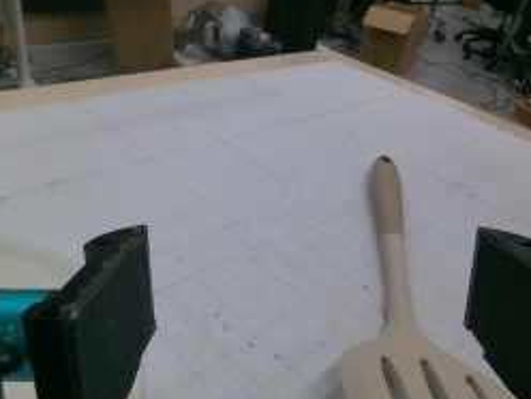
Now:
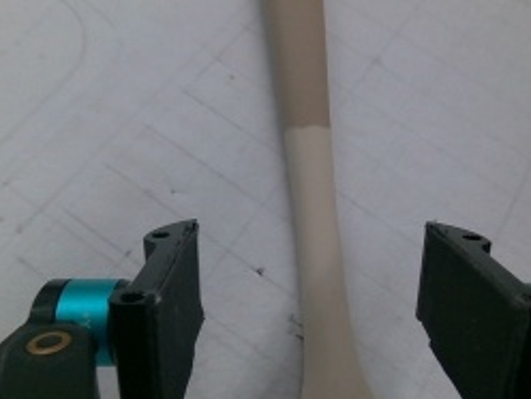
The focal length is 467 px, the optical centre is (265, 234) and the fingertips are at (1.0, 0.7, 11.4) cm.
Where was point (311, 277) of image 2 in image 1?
[392, 290]
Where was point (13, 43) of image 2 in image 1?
[253, 188]
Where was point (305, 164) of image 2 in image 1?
[390, 251]
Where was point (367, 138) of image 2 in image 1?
[423, 252]
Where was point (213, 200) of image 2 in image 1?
[342, 257]
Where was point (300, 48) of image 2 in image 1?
[390, 209]
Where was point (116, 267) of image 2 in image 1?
[296, 269]
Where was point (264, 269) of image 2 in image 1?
[367, 286]
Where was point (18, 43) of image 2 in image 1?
[255, 189]
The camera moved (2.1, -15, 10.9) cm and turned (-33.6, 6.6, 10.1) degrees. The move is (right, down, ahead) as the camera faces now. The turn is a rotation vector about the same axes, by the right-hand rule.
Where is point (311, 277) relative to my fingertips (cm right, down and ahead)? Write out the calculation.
In image 1: (392, 290)
Lens distortion: small
Corrected for the turn = (392, 290) rotated by (33.6, -6.6, -10.1) degrees = (329, -20)
Shift in y = -20 - 277 = -297 px
Pixels from centre = -20 - 234 = -254 px
Depth = (focal length · move down - pixels from centre · move ahead) / shift = (467 · (-15) - (-254) · 10.9) / (-297) = (-7005 - (-2768.6)) / (-297) = -4236.4 / (-297) = 14.3 cm
Right of the camera = (x - centre x) · depth / focal length = (311 - 265) · 14.3 / 467 = 1.4 cm
Down from the camera = (y - centre y) · depth / focal length = (277 - 234) · 14.3 / 467 = 1.3 cm
From the fingertips = (right, down, depth) - fingertips = (1.4, 1.3, 14.3) - (1.0, 0.7, 11.4) = (0.4, 0.6, 2.9) cm
Between the fingers? no
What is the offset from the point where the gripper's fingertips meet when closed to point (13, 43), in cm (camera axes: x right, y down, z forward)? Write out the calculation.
In image 1: (253, 188)
Lens distortion: small
Corrected for the turn = (253, 188) rotated by (33.6, -6.6, -10.1) degrees = (146, -139)
Shift in y = -139 - 43 = -182 px
Pixels from centre = -139 - 234 = -373 px
Depth = (focal length · move down - pixels from centre · move ahead) / shift = (467 · (-15) - (-373) · 10.9) / (-182) = (-7005 - (-4065.7)) / (-182) = -2939.3 / (-182) = 16.2 cm
Right of the camera = (x - centre x) · depth / focal length = (13 - 265) · 16.2 / 467 = -8.7 cm
Down from the camera = (y - centre y) · depth / focal length = (43 - 234) · 16.2 / 467 = -6.6 cm
From the fingertips = (right, down, depth) - fingertips = (-8.7, -6.6, 16.2) - (1.0, 0.7, 11.4) = (-9.7, -7.3, 4.8) cm
Between the fingers? no
